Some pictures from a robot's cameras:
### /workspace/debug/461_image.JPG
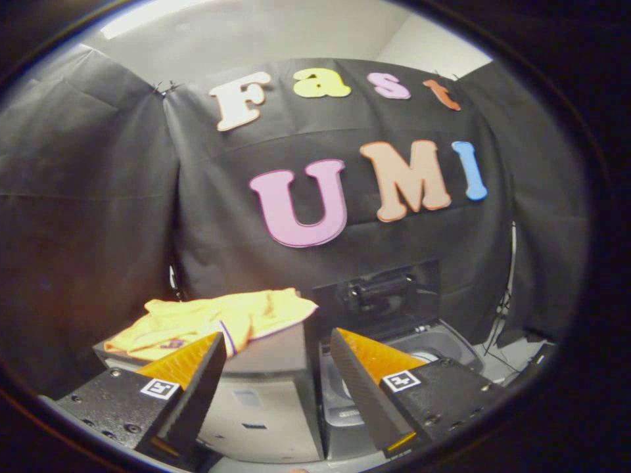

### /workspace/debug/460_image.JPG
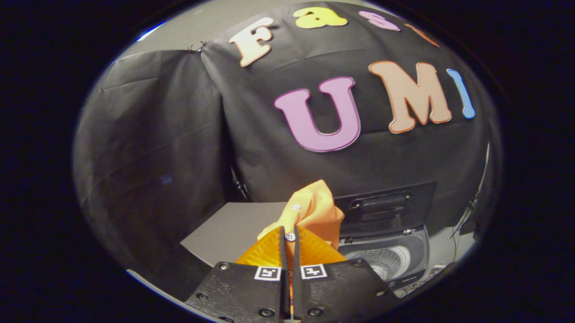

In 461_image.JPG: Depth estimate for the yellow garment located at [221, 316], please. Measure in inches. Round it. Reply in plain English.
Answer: The camera is 13 in from the yellow garment located at [221, 316].
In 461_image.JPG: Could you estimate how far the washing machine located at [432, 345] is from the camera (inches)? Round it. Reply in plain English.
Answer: The depth is 18 in.
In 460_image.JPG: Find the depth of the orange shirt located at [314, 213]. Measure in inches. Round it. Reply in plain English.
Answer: 6 in.
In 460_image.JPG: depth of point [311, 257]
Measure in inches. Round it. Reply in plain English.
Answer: The camera is 3 in from point [311, 257].
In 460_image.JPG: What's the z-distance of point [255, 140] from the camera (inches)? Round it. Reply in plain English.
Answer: I'd say 25 in.
